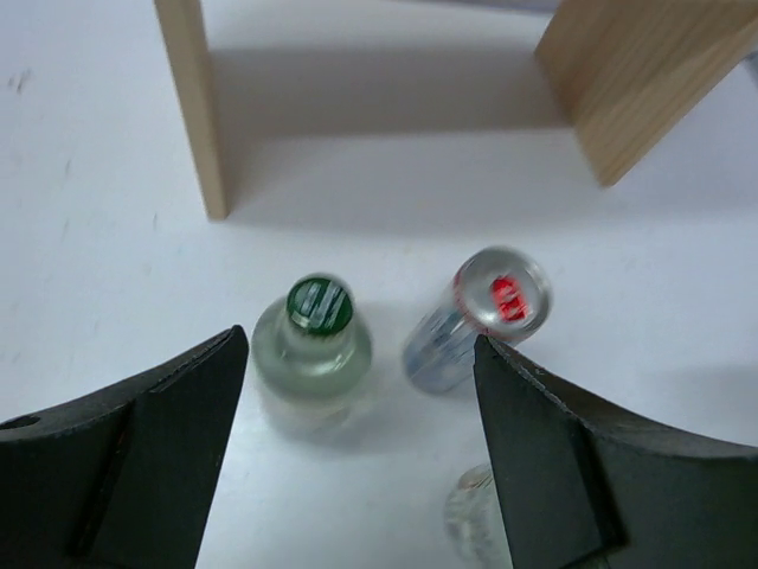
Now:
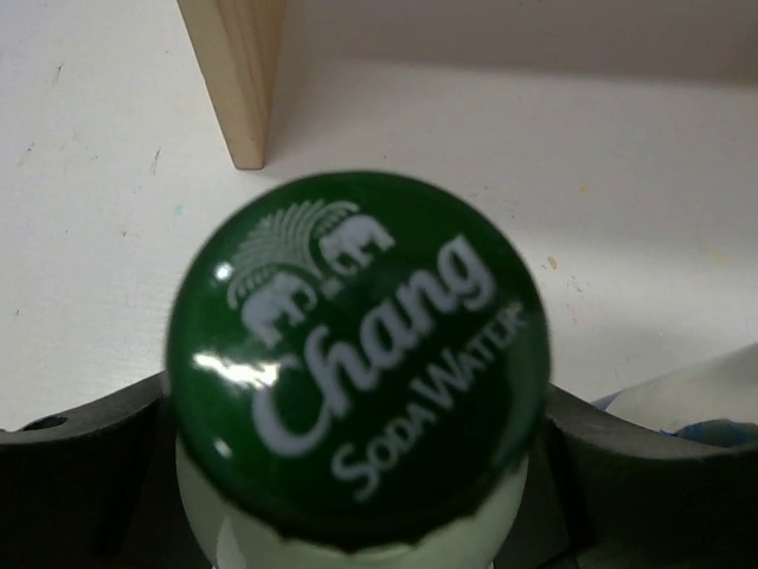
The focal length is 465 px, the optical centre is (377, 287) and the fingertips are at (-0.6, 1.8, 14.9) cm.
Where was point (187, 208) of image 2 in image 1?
[185, 249]
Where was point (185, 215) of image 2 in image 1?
[185, 253]
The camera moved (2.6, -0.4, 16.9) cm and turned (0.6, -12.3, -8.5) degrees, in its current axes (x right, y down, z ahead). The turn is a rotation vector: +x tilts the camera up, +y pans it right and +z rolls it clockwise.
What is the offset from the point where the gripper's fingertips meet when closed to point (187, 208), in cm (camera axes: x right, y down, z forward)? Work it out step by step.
In image 1: (185, 249)
Lens distortion: small
With the camera's turn undone = (185, 249) rotated by (-0.6, 12.3, 8.5) degrees = (300, 237)
Parallax in x = 300 − 187 = 113 px
Pixels from centre = 300 − 377 = -77 px
Depth = (focal length × move right − pixels from centre × move ahead) ÷ parallax = (465 × 2.6 − (-77) × 16.9) ÷ 113 = (1209 − (-1301.3)) ÷ 113 = 2510.3 ÷ 113 = 22.2 cm
Right of the camera = (x − centre x) × depth ÷ focal length = (187 − 377) × 22.2 ÷ 465 = -9.1 cm
Down from the camera = (y − centre y) × depth ÷ focal length = (208 − 287) × 22.2 ÷ 465 = -3.8 cm
Offset = (right, down, depth) − fingertips = (-9.1, -3.8, 22.2) − (-0.6, 1.8, 14.9) = (-8.5, -5.6, 7.3) cm
Between the fingers? no
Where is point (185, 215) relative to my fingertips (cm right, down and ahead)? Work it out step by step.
In image 1: (185, 253)
Lens distortion: small
With the camera's turn undone = (185, 253) rotated by (-0.6, 12.3, 8.5) degrees = (300, 241)
Parallax in x = 300 − 185 = 115 px
Pixels from centre = 300 − 377 = -77 px
Depth = (focal length × move right − pixels from centre × move ahead) ÷ parallax = (465 × 2.6 − (-77) × 16.9) ÷ 115 = (1209 − (-1301.3)) ÷ 115 = 2510.3 ÷ 115 = 21.8 cm
Right of the camera = (x − centre x) × depth ÷ focal length = (185 − 377) × 21.8 ÷ 465 = -9.0 cm
Down from the camera = (y − centre y) × depth ÷ focal length = (215 − 287) × 21.8 ÷ 465 = -3.4 cm
Offset = (right, down, depth) − fingertips = (-9.0, -3.4, 21.8) − (-0.6, 1.8, 14.9) = (-8.4, -5.2, 6.9) cm
Between the fingers? no
